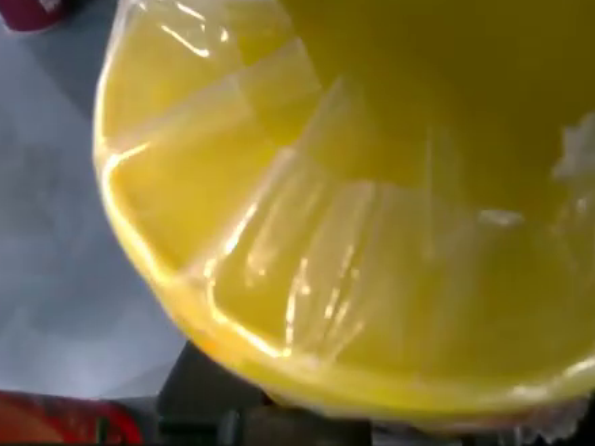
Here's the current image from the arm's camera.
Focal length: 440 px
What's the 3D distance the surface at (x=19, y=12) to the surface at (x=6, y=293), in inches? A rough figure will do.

About 9 inches, straight-line.

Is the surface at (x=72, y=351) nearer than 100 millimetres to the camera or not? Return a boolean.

false

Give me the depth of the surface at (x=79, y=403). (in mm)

The surface at (x=79, y=403) sits about 211 millimetres away.

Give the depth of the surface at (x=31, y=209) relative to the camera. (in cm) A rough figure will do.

I'd estimate 30 centimetres.

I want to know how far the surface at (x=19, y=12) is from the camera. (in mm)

About 359 millimetres from the camera.

